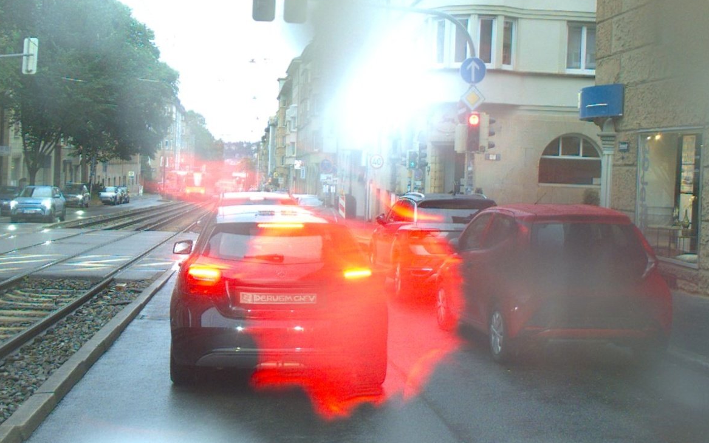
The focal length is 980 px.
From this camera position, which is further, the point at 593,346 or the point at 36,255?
the point at 36,255

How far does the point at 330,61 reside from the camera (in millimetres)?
72757

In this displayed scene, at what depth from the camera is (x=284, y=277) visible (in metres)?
7.56

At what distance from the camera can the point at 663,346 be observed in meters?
9.50

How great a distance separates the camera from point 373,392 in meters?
7.71

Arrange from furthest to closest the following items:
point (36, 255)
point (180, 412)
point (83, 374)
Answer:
point (36, 255)
point (83, 374)
point (180, 412)

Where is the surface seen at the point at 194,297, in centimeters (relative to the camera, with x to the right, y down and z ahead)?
(-124, 56, 752)

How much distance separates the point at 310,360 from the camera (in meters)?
7.54

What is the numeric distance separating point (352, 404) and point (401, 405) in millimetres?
369

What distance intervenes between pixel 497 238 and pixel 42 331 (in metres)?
5.10

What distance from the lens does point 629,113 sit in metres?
18.3

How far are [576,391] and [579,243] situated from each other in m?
1.72

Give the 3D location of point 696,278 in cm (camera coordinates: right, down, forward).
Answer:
(522, 82, 1553)

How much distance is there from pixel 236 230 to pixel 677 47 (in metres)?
11.0

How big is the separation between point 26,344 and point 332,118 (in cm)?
6356

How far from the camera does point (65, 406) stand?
7086 millimetres

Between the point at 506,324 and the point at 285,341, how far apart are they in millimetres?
2790

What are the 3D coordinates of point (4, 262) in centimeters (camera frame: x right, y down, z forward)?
(-676, 76, 1853)

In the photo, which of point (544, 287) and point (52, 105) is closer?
point (544, 287)

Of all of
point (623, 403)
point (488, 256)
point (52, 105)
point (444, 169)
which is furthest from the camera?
point (52, 105)

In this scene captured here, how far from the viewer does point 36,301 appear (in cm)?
1447

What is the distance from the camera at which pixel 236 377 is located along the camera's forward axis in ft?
24.7

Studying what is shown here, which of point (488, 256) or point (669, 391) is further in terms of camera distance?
point (488, 256)
